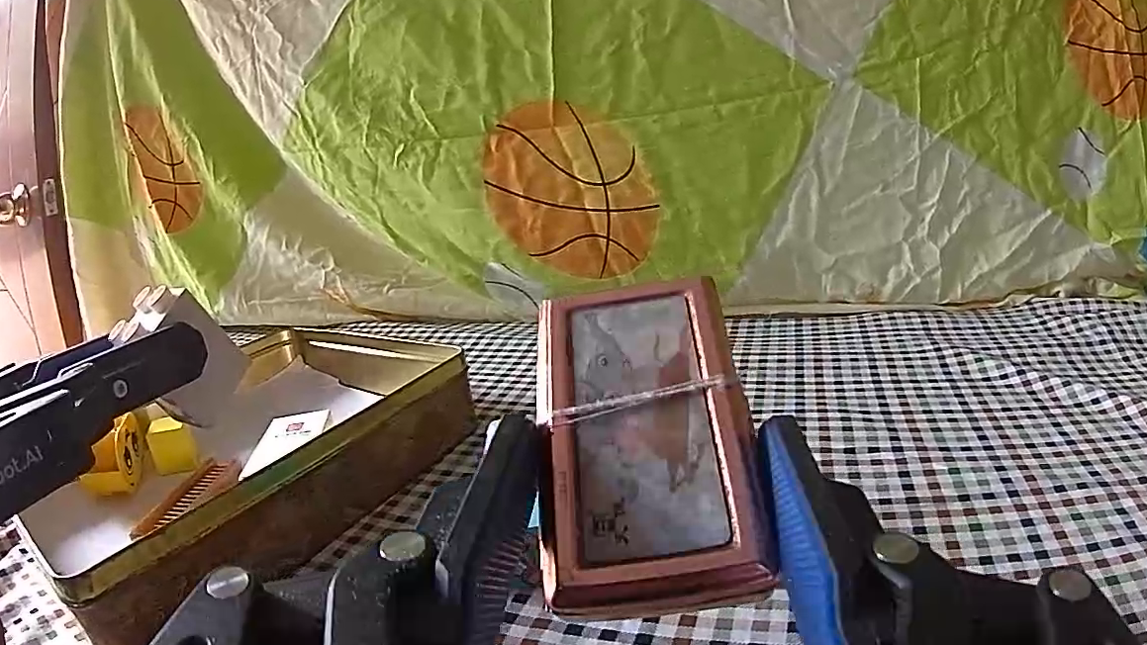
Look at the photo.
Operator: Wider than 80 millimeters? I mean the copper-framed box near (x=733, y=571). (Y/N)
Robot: N
